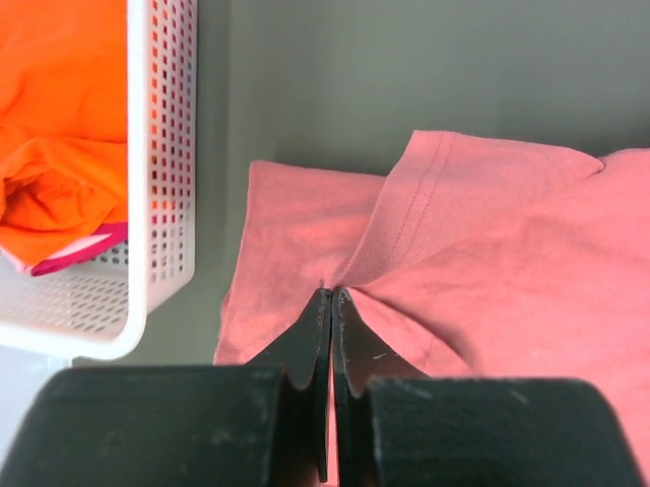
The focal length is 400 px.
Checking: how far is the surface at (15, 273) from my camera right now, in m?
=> Depth: 0.389m.
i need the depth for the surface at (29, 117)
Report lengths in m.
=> Somewhere near 0.293m.
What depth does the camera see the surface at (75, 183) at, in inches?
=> Maybe 11.6in.
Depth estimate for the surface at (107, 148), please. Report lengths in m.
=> Somewhere near 0.263m.
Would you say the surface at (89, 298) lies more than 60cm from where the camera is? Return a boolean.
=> False
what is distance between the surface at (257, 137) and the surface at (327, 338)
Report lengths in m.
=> I get 0.270m.
